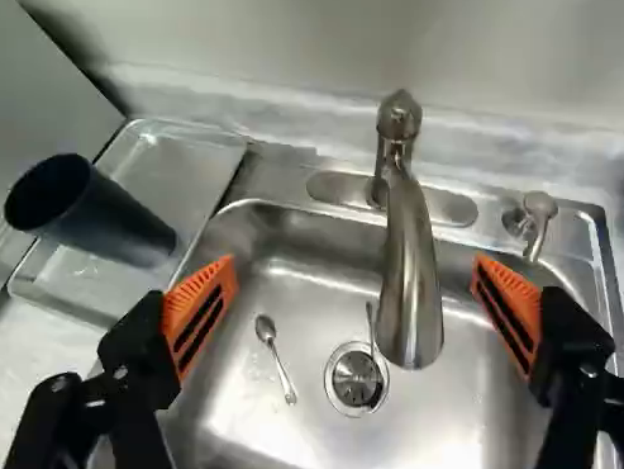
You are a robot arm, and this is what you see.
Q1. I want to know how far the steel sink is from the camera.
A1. Approx. 0.604 m

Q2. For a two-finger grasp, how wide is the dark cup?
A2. Approx. 0.087 m

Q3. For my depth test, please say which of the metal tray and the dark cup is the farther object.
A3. The metal tray

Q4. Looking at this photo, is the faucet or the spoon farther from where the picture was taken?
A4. The spoon

